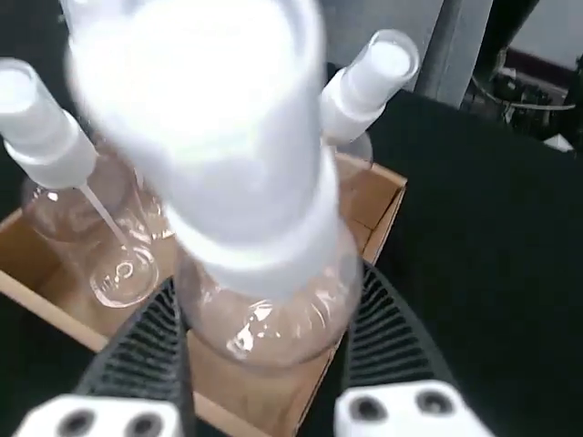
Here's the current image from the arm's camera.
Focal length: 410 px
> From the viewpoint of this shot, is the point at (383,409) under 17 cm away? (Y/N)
Y
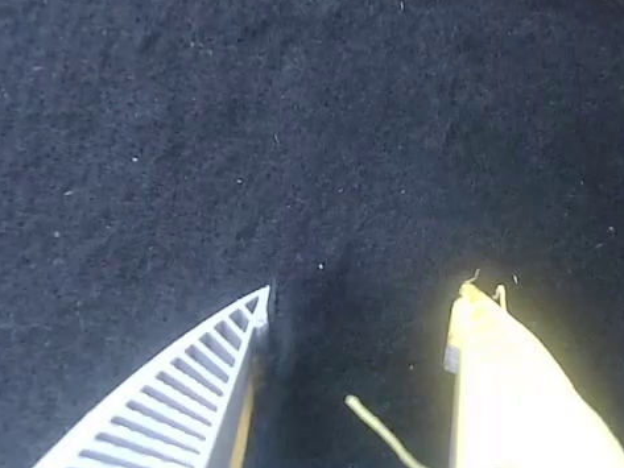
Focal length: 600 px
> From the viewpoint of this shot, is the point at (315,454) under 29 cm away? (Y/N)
Y
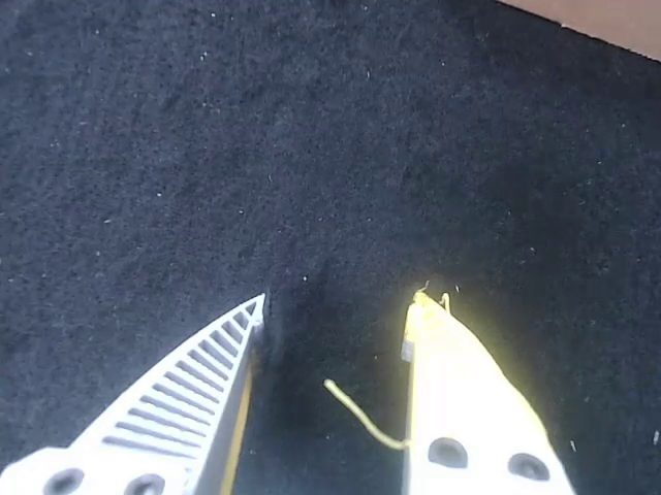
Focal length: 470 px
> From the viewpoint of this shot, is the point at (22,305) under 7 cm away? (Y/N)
N
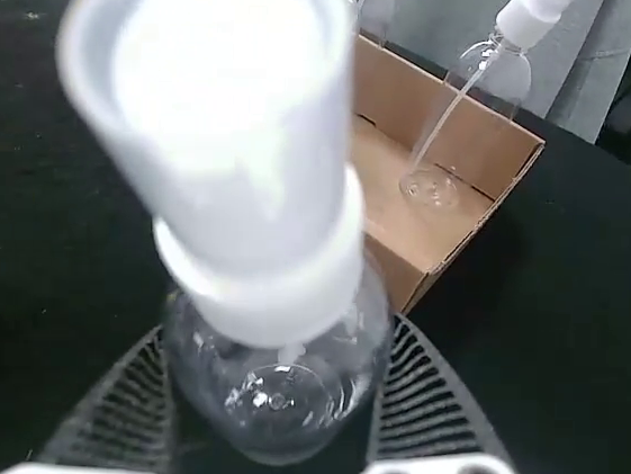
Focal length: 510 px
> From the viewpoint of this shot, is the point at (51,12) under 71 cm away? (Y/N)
Y
